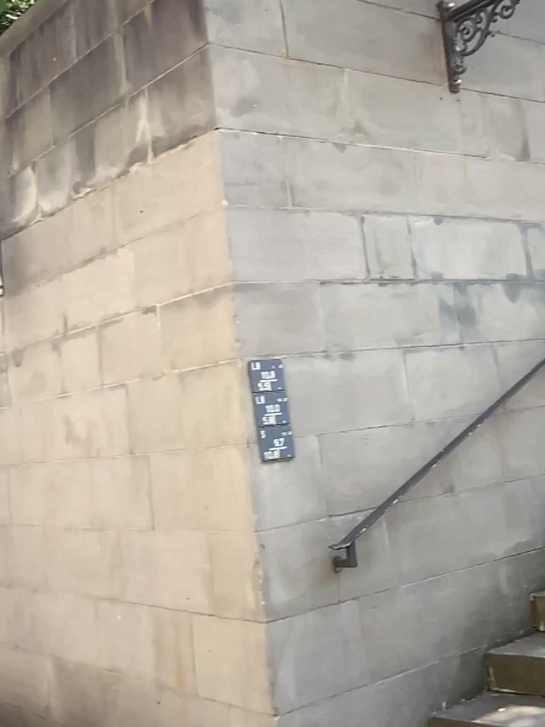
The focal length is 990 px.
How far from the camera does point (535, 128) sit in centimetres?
466

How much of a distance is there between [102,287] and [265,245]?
3.01 ft

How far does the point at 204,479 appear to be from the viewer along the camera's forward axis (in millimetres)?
3576

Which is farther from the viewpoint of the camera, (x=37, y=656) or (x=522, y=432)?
(x=37, y=656)

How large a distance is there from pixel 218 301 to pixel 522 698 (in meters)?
1.86

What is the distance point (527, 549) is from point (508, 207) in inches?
59.3

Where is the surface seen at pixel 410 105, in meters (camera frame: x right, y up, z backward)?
(0.58, 1.09, -4.15)

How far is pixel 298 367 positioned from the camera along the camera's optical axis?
11.7 feet

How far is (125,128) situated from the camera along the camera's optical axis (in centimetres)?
399

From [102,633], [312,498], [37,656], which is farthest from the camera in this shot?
[37,656]

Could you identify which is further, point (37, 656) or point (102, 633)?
point (37, 656)

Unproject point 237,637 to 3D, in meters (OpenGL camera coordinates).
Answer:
(-0.12, -0.93, -3.40)

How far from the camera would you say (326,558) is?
353 centimetres

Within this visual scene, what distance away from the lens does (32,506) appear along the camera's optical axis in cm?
479

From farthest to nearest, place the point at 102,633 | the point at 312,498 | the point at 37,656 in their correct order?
the point at 37,656, the point at 102,633, the point at 312,498

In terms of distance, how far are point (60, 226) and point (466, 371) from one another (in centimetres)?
191

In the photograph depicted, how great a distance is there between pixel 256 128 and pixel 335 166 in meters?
0.38

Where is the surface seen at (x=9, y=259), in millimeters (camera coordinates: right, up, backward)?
(-1303, 515, -4949)

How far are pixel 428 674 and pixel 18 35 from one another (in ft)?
11.5

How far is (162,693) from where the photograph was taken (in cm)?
383

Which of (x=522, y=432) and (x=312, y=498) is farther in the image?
(x=522, y=432)

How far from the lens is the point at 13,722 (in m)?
5.01

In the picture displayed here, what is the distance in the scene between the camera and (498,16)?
4583 mm
